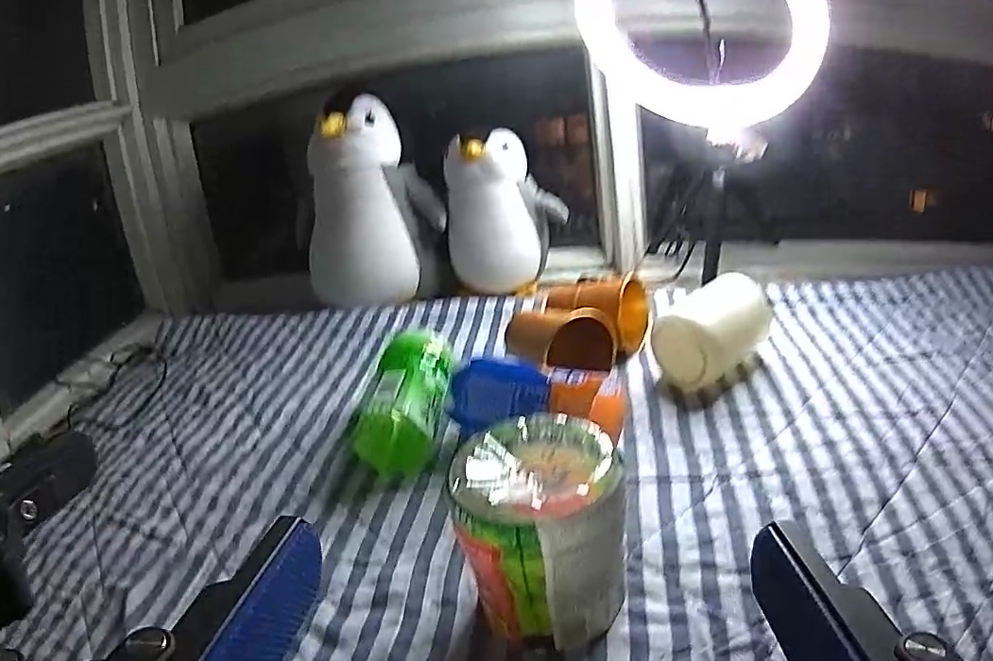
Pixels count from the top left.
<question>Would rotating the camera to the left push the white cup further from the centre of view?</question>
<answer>yes</answer>
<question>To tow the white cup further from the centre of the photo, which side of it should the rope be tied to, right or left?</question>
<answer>right</answer>
